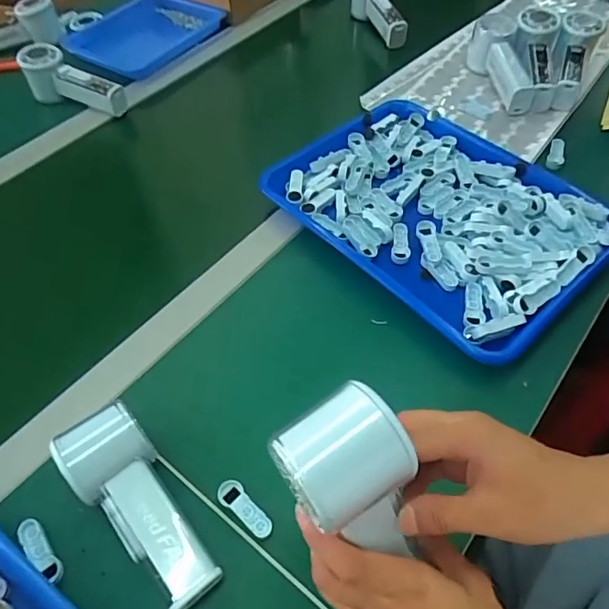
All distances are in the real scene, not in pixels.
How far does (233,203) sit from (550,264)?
0.74m

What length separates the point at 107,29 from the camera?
816 mm

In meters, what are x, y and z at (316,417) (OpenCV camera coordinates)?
(0.006, 0.058, 0.262)

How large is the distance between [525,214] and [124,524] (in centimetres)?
48.1

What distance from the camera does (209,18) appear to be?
0.79 m

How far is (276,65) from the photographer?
0.96 meters

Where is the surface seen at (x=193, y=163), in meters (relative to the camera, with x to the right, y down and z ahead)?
(-0.216, -0.273, 0.988)

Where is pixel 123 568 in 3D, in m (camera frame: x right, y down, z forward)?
(-0.130, 0.189, 0.365)

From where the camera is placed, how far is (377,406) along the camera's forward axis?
25.4 cm

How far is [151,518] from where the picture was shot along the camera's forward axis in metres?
0.35

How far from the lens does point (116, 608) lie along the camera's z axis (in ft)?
1.15

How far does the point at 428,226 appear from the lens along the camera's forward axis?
0.54m

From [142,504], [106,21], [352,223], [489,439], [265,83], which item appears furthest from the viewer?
[265,83]

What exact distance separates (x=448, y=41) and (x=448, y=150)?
286 millimetres

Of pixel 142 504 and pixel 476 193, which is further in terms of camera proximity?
pixel 476 193

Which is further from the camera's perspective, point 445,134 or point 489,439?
point 445,134

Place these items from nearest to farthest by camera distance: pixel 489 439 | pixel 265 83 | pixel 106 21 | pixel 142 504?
pixel 489 439 < pixel 142 504 < pixel 106 21 < pixel 265 83

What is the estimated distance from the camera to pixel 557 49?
2.303ft

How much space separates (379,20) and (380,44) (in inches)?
1.37

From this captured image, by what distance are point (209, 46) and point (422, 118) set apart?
0.38 metres

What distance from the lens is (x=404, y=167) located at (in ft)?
2.02

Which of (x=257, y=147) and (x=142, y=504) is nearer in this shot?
(x=142, y=504)

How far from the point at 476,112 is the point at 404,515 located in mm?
568
